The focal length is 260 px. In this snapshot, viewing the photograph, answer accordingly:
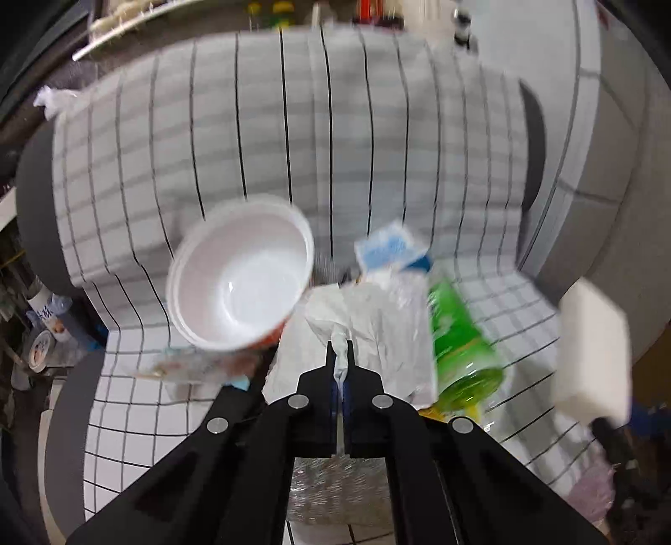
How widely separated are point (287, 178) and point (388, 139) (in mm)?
127

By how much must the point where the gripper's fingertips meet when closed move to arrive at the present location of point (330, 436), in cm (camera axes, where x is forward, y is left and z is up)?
(-6.2, 0.2, -1.1)

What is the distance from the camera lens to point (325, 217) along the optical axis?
0.303 meters

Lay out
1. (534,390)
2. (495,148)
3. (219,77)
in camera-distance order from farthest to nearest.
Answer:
1. (495,148)
2. (534,390)
3. (219,77)

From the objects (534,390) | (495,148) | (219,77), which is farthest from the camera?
(495,148)

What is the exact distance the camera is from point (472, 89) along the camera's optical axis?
9.81 inches

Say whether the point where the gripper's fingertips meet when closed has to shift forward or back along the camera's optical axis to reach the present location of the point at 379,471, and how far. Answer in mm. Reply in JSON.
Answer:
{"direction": "forward", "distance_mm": 49}

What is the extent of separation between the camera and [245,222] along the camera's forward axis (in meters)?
0.262

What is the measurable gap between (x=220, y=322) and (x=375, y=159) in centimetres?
24.9

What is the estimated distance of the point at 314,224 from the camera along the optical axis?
0.305 meters

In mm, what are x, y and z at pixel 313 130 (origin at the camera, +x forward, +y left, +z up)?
(235, 25, 161)

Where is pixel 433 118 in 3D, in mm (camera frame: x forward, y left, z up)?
(263, -122, 211)

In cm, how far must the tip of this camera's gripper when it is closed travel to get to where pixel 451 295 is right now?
15.1

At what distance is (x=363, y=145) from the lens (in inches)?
10.26

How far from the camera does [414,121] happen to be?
0.260m

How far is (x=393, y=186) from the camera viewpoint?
0.979 ft

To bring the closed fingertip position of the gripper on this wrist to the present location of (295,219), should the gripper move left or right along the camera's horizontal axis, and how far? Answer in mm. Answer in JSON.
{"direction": "left", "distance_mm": 38}

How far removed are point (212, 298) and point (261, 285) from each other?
0.056m

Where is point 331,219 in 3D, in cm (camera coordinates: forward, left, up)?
(30.6, 0.8, 7.8)

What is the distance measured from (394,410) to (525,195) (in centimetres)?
44.8

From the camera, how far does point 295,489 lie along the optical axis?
164mm

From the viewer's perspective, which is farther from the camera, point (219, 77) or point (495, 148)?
point (495, 148)

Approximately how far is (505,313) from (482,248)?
10.5 centimetres

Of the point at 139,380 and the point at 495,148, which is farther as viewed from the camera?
the point at 495,148

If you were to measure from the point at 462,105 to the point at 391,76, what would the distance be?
0.365 feet

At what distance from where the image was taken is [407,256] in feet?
0.799
